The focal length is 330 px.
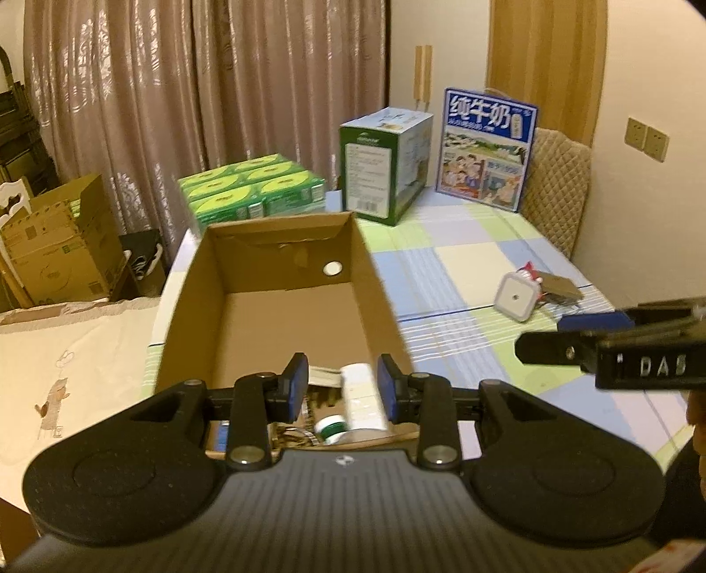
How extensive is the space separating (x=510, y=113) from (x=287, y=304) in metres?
0.642

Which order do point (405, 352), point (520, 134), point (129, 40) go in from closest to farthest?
point (405, 352) → point (520, 134) → point (129, 40)

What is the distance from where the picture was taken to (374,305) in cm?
37.7

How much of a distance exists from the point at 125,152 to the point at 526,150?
1.707 m

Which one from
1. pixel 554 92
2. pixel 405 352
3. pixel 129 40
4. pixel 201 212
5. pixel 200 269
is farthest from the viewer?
pixel 129 40

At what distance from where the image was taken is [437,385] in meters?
0.095

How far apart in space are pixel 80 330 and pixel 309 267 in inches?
33.55

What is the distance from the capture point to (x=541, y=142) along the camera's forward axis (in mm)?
772

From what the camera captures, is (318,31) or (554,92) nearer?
(554,92)

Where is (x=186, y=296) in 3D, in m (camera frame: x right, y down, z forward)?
(-0.178, 0.019, 0.341)

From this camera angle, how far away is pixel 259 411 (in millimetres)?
79

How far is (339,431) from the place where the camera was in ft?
1.018

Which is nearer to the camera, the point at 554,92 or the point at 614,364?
the point at 614,364

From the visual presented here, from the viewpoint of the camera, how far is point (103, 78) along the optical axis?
1.019 metres

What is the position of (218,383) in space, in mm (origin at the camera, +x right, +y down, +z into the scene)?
(-162, 133, 385)

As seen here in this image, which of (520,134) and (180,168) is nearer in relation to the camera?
(520,134)

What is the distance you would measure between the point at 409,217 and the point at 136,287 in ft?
4.076

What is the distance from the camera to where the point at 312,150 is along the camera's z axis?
1528mm

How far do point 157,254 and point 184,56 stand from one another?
3.261ft

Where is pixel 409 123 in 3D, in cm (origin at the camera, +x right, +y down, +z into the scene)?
(13.7, -33.2, 63.5)

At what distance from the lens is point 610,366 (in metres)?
0.093

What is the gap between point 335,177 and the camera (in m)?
1.610

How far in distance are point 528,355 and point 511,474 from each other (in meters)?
0.130
